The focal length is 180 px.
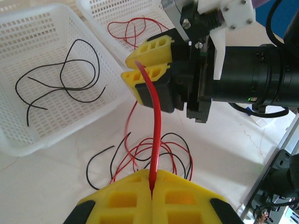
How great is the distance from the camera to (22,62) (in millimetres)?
489

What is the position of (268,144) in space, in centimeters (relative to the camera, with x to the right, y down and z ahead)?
(33.0, 9.1, 50.6)

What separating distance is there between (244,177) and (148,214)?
477 millimetres

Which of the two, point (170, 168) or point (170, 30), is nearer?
point (170, 30)

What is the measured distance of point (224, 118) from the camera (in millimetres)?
522

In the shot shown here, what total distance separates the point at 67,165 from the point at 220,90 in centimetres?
35.7

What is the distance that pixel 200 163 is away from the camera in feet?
1.468

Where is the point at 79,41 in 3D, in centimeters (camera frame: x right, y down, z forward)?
(-18.6, -18.7, 48.4)

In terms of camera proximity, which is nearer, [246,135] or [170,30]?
[170,30]

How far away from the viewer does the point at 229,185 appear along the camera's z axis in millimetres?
436

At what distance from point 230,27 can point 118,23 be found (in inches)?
22.69

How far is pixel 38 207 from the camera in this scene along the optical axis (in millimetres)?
352

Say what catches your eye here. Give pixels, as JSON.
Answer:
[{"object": "red cable", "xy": [156, 117]}]

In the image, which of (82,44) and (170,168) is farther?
(82,44)

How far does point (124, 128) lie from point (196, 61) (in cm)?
32.2

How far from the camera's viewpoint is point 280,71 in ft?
0.512

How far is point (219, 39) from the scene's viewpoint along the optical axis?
5.38 inches

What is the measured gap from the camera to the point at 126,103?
0.490 m
